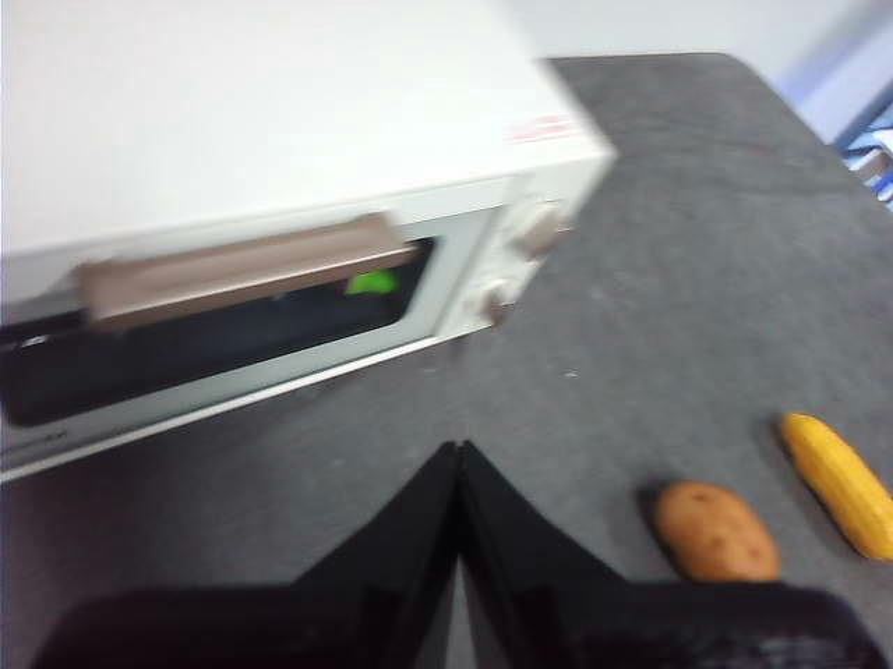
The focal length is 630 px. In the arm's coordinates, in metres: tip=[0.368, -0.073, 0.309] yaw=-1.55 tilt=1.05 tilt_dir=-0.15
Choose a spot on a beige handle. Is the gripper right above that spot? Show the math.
Beige handle: at (126, 293)
Spot straight below the gripper: below the image
Gap right in the image ~ -0.104 m
Gap up in the image ~ 0.110 m
Image right, in the arm's axes = (cos(yaw), sin(yaw)) = (cos(-1.55), sin(-1.55)) = (0.021, -1.000)
Image up, in the arm's axes = (-sin(yaw), cos(yaw)) = (1.000, 0.021)
Move = gap right * image right + gap up * image up = -0.104 * (0.021, -1.000) + 0.110 * (1.000, 0.021) = (0.108, 0.106) m
Goal = tip + move = (0.368, -0.073) + (0.108, 0.106) = (0.476, 0.033) m
Distance to move = sqrt(0.108**2 + 0.106**2) = 0.151 m
Lined up (within 0.02 m)? 0.151 >= 0.02, so no
